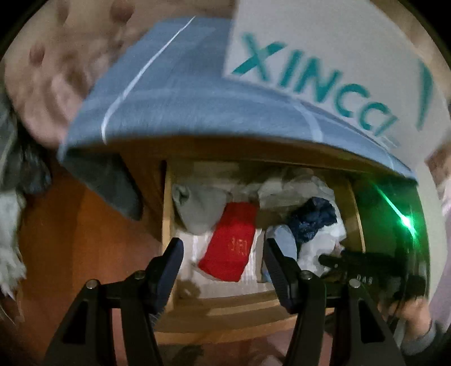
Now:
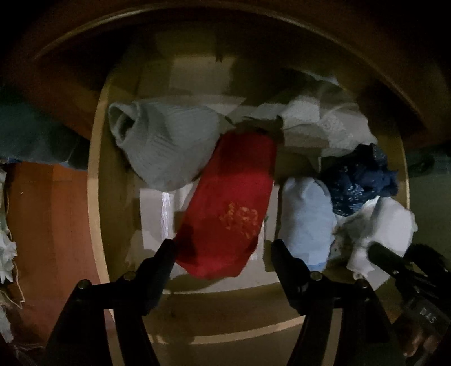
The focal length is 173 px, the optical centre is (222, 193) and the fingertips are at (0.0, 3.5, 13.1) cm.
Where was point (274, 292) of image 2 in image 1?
[262, 293]
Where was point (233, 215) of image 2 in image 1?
[234, 243]
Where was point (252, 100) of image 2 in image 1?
[244, 181]
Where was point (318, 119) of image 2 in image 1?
[281, 190]
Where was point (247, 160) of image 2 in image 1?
[241, 216]
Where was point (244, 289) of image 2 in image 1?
[242, 294]
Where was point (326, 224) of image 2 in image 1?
[290, 248]
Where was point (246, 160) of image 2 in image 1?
[240, 215]
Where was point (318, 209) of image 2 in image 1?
[284, 240]
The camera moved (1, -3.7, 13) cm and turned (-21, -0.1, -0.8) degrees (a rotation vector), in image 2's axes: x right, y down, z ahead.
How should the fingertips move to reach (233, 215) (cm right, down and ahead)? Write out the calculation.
Match in image 1: (234, 243)
Lens distortion: too large to triangulate
Depth by eye ≈ 13.2 cm
Right of the camera = (x - centre x) × depth / focal length = (233 - 222) × 13.2 / 173 = 0.8 cm
Down from the camera = (y - centre y) × depth / focal length = (215 - 193) × 13.2 / 173 = 1.7 cm
Offset = (right, down, depth) - fingertips = (0.8, 1.7, 13.2) - (0.0, 3.5, 13.1) = (0.8, -1.8, 0.1) cm
Would the fingertips close on that exact spot? maybe
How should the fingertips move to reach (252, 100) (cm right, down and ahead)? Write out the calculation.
Match in image 1: (244, 181)
Lens distortion: too large to triangulate
Depth by eye ≈ 17.9 cm
Right of the camera ≈ 3.5 cm
Down from the camera ≈ -10.8 cm
Offset = (right, down, depth) - fingertips = (3.5, -10.8, 17.9) - (0.0, 3.5, 13.1) = (3.5, -14.3, 4.8) cm
Would the fingertips close on that exact spot? no
